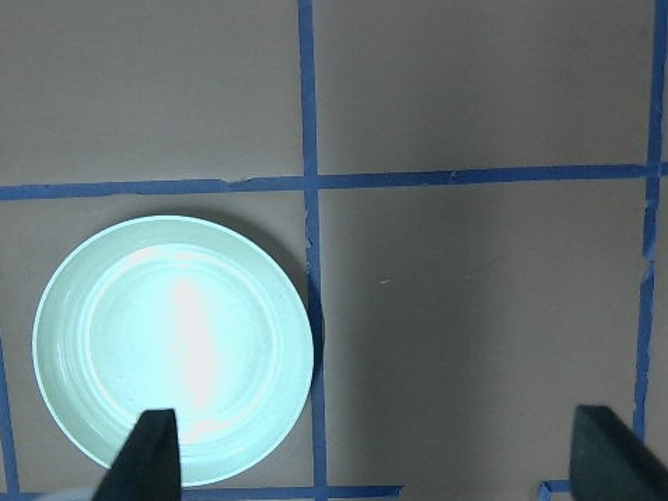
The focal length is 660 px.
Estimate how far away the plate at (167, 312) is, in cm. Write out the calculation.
True size ≈ 19.7 cm
Edge pixels: (37, 314), (309, 380)
Size in the image = sqrt((309 - 37)^2 + (380 - 314)^2) = 280 px
Depth = focal length * true size / size in the image = 660 * 19.7 / 280 = 46.4 cm
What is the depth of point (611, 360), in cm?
47.8
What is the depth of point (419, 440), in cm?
49.2
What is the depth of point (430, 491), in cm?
49.9
